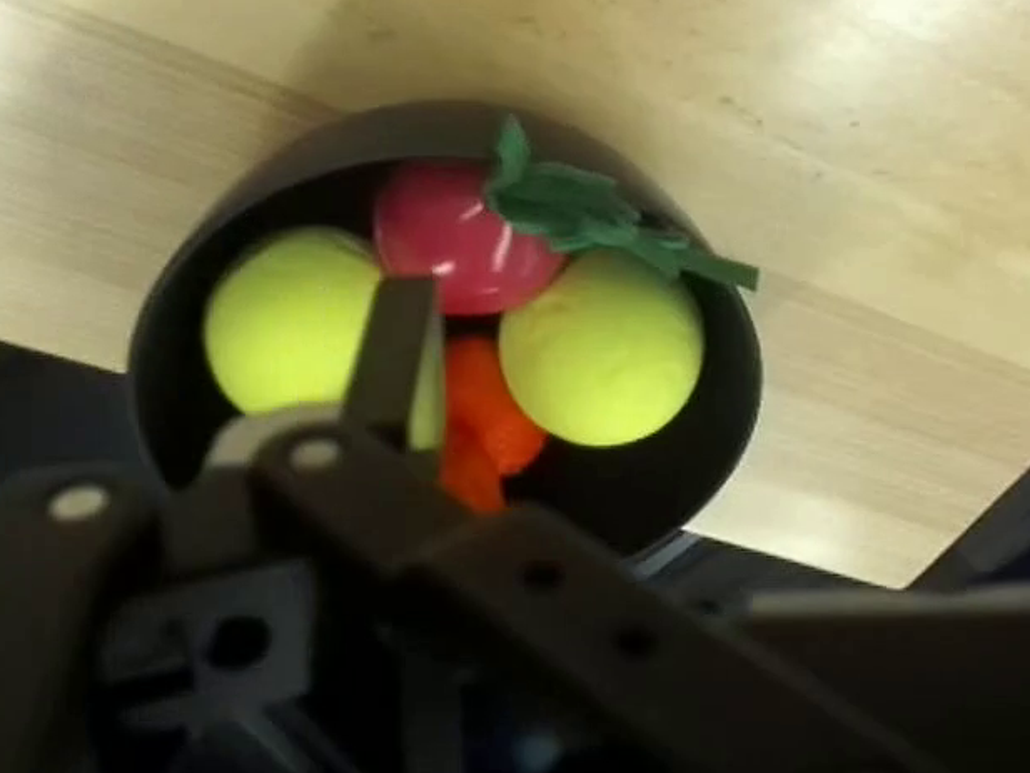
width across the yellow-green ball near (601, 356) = 6 cm
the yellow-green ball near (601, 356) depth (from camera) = 36 cm
